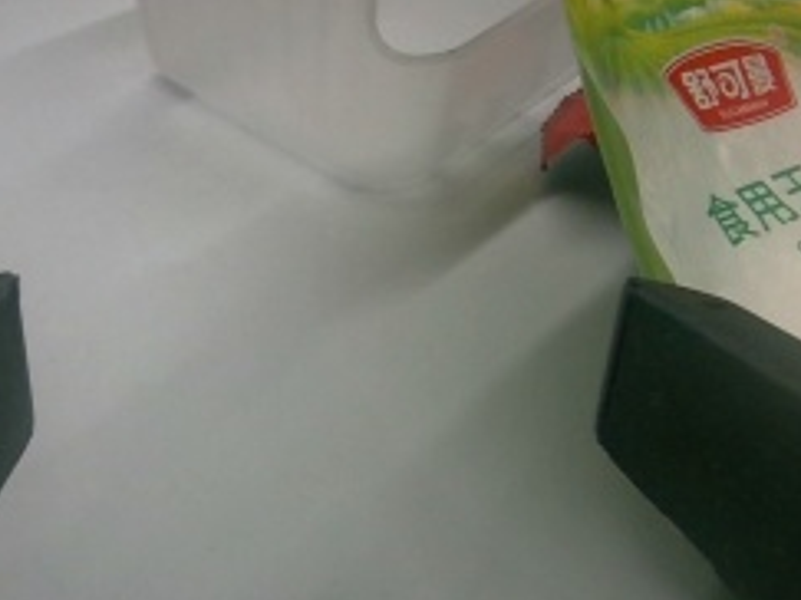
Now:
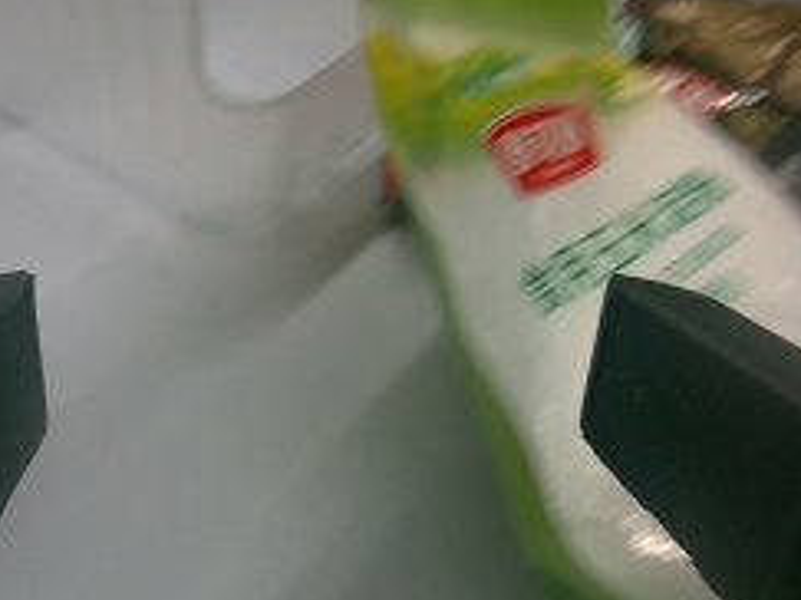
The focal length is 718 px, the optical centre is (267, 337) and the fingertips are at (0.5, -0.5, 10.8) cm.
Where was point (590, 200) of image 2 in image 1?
[784, 139]
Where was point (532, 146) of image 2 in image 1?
[719, 83]
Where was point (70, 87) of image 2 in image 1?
[240, 55]
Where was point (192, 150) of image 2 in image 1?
[357, 107]
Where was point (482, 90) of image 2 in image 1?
[667, 25]
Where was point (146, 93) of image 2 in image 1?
[315, 53]
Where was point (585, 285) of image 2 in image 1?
[781, 217]
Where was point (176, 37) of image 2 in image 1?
out of view
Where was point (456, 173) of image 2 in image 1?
[638, 103]
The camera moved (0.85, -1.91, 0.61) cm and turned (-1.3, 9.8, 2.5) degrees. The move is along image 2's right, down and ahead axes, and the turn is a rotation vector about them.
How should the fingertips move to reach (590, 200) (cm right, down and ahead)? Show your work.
Match in image 1: (784, 139)
Lens distortion: small
With the camera's turn undone = (784, 139) rotated by (1.3, -9.8, -2.5) degrees = (611, 124)
Parallax in y = 124 - 200 = -76 px
Pixels from centre = 124 - 337 = -213 px
Depth = (focal length × move down - pixels from centre × move ahead) / parallax = (718 × (-1.91) - (-213) × 0.61) / (-76) = (-1371.38 - (-129.93)) / (-76) = -1241.45 / (-76) = 16.3 cm
Right of the camera = (x - centre x) × depth / focal length = (590 - 267) × 16.3 / 718 = 7.3 cm
Down from the camera = (y - centre y) × depth / focal length = (200 - 337) × 16.3 / 718 = -3.1 cm
From the fingertips = (right, down, depth) - fingertips = (7.3, -3.1, 16.3) - (0.5, -0.5, 10.8) = (6.8, -2.6, 5.5) cm
If I closed now, would that point be between the fingertips? no
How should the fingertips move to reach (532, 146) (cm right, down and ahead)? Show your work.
Match in image 1: (719, 83)
Lens distortion: small
With the camera's turn undone = (719, 83) rotated by (1.3, -9.8, -2.5) degrees = (555, 71)
Parallax in y = 71 - 146 = -75 px
Pixels from centre = 71 - 337 = -266 px
Depth = (focal length × move down - pixels from centre × move ahead) / parallax = (718 × (-1.91) - (-266) × 0.61) / (-75) = (-1371.38 - (-162.26)) / (-75) = -1209.12 / (-75) = 16.1 cm
Right of the camera = (x - centre x) × depth / focal length = (532 - 267) × 16.1 / 718 = 5.9 cm
Down from the camera = (y - centre y) × depth / focal length = (146 - 337) × 16.1 / 718 = -4.3 cm
From the fingertips = (right, down, depth) - fingertips = (5.9, -4.3, 16.1) - (0.5, -0.5, 10.8) = (5.4, -3.8, 5.3) cm
If I closed now, would that point be between the fingertips? no
